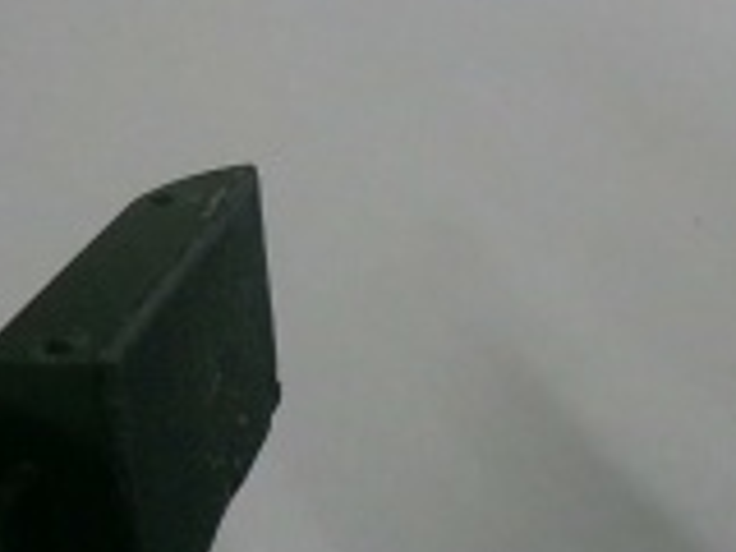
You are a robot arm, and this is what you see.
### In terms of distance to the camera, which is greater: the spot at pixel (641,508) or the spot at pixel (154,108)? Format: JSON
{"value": "spot at pixel (154,108)"}

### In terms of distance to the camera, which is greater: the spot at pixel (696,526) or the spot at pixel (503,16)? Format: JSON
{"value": "spot at pixel (503,16)"}

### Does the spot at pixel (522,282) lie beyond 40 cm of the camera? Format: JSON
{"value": false}

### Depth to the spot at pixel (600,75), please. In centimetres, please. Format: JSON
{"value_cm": 19.0}

